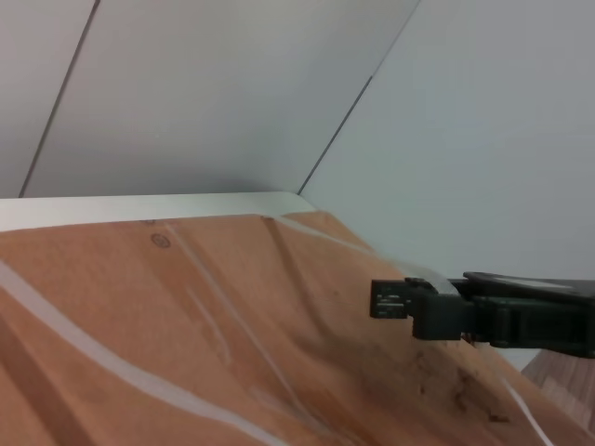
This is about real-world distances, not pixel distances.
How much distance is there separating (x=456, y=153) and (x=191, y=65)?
0.358 m

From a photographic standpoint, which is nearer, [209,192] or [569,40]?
[569,40]

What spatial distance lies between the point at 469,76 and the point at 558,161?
0.153 metres

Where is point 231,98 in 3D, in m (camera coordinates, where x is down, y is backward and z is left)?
(-0.155, -0.694, 0.073)

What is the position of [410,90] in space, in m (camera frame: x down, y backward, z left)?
(-0.185, -0.777, -0.163)

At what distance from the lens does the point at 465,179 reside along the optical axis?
2.439ft

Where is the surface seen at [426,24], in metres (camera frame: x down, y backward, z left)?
(-0.267, -0.756, -0.178)

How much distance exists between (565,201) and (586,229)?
4.0cm

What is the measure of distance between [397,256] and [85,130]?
1.464ft

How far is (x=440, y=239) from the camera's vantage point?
0.769 metres

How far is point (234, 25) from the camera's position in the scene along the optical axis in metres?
0.628

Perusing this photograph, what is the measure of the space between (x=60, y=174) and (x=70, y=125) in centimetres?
6.2

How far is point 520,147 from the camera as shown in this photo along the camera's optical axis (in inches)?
27.59

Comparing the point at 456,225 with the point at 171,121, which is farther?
the point at 456,225

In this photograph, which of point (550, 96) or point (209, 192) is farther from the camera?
point (209, 192)

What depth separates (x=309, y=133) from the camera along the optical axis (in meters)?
0.816

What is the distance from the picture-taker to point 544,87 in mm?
680

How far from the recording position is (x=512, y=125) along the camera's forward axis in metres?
0.704

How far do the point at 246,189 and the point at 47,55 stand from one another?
0.351m

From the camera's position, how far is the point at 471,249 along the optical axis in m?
0.745

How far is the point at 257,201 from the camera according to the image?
80.3 centimetres
